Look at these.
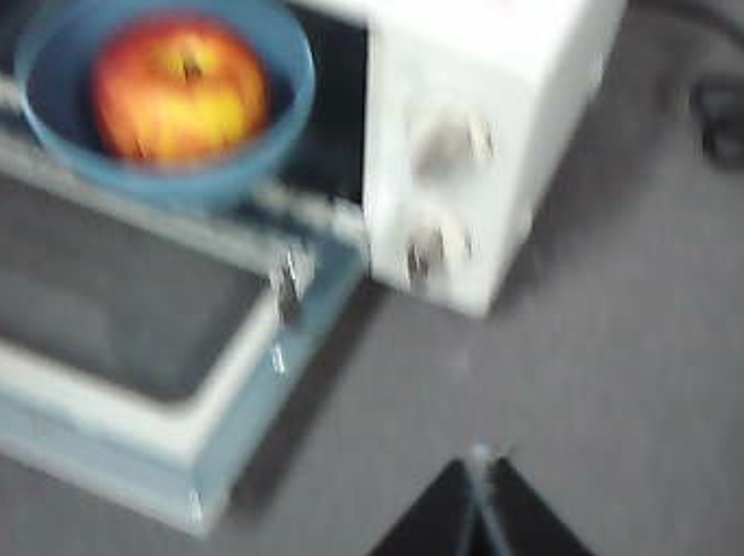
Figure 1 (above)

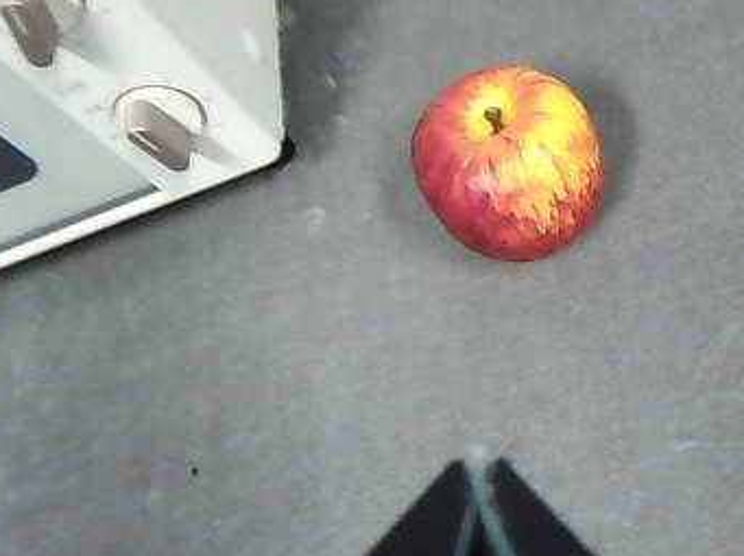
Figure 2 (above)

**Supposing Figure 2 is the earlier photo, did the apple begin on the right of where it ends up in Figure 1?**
yes

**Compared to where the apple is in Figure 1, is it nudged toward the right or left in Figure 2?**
right

